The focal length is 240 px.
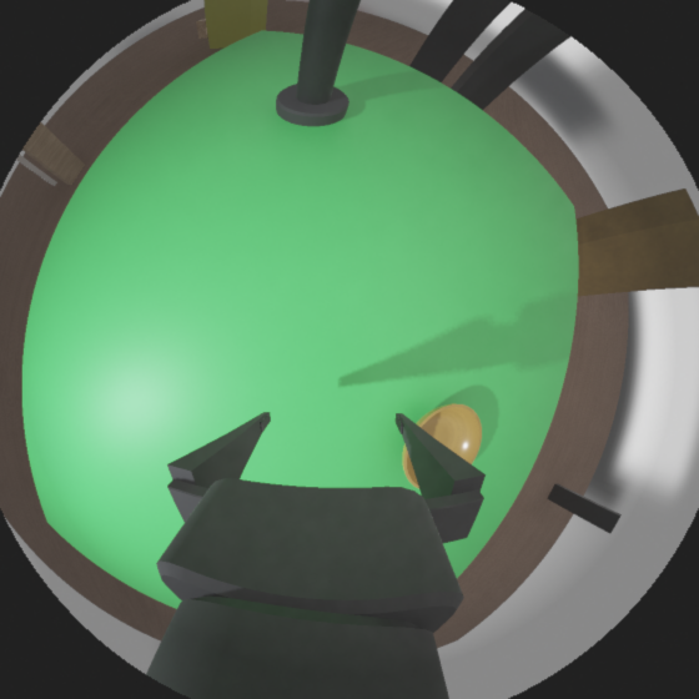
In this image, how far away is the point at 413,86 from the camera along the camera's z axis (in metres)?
0.22

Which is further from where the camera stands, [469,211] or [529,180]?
[529,180]

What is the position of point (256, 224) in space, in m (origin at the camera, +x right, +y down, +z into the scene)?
(-0.086, -0.116, 0.188)

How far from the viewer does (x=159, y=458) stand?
0.17m

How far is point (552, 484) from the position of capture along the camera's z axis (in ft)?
4.84

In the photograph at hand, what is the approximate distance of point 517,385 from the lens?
27.1 centimetres

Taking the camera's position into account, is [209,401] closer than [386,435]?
Yes

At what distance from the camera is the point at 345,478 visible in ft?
0.72

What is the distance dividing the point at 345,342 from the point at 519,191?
0.40 metres

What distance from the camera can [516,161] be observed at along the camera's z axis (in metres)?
0.27

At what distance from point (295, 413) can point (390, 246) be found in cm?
18.3

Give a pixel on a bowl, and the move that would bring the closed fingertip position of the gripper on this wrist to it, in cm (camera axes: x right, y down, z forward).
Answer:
(451,432), offset (12.7, 4.7, 8.3)

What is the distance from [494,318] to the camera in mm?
254

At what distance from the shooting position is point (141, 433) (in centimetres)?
16.8

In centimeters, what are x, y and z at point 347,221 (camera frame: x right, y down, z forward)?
(-0.2, -12.3, 20.7)

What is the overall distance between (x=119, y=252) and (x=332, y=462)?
0.32 metres

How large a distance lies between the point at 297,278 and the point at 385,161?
177mm

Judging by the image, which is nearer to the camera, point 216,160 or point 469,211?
point 216,160
